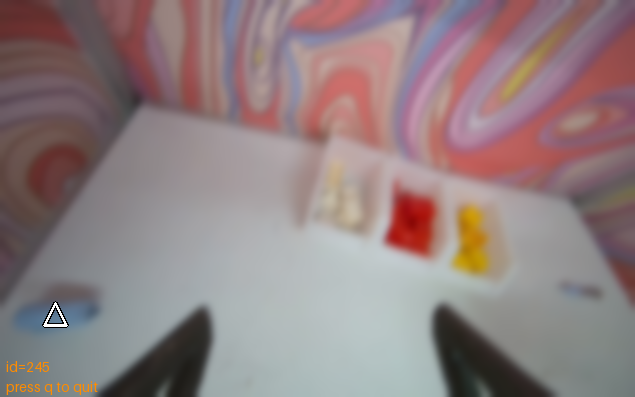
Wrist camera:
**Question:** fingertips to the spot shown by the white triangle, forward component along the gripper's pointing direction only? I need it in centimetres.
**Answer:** Counting only the direction the gripper points, the spot shown by the white triangle is ahead of the jaw tips by 10.3 cm.

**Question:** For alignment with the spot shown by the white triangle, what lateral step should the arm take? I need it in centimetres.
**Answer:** Taken left-right from the claw, the spot shown by the white triangle is located 29.4 cm to the left.

